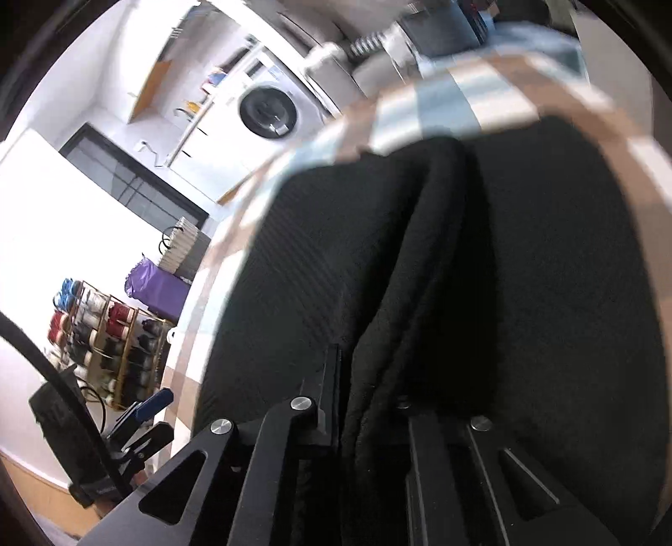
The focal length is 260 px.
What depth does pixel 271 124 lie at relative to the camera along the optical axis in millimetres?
1675

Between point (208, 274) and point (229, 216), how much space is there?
16.7 cm

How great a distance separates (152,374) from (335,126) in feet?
5.537

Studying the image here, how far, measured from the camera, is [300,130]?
1.716 meters

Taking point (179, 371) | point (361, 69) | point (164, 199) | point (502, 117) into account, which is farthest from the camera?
point (164, 199)

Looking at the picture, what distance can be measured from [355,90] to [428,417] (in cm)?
163.4

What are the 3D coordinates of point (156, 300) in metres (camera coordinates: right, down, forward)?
(-1.249, 0.063, 1.367)

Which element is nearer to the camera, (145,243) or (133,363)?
(133,363)

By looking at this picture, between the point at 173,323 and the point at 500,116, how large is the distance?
1.888 meters

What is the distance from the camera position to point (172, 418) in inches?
12.24

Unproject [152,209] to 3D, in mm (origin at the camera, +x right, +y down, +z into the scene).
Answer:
(-2180, -909, 2195)

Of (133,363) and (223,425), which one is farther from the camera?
(133,363)

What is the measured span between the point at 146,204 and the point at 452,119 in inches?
122.92

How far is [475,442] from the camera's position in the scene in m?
0.061

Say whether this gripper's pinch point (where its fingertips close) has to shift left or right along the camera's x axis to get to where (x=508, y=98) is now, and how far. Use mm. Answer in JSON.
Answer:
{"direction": "right", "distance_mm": 173}

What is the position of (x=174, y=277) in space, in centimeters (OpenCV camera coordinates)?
(-118.7, -8.8, 149.7)

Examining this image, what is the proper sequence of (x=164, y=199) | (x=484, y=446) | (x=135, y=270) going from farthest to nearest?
(x=164, y=199)
(x=135, y=270)
(x=484, y=446)

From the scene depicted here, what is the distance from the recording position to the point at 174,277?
1.499 metres

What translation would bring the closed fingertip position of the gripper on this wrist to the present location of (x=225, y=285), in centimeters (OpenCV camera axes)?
(-18.7, -4.4, 23.7)

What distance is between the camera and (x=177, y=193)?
7.991 ft

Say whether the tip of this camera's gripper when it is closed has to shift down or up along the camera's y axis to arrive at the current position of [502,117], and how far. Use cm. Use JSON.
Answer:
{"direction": "up", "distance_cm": 20.2}

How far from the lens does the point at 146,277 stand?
1346mm

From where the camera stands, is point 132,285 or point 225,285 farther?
point 132,285

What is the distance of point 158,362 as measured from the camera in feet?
4.206

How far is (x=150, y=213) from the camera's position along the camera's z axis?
7.140ft

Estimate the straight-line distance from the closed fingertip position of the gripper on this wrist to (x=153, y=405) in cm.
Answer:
28.2

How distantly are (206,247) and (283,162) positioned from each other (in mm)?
1365
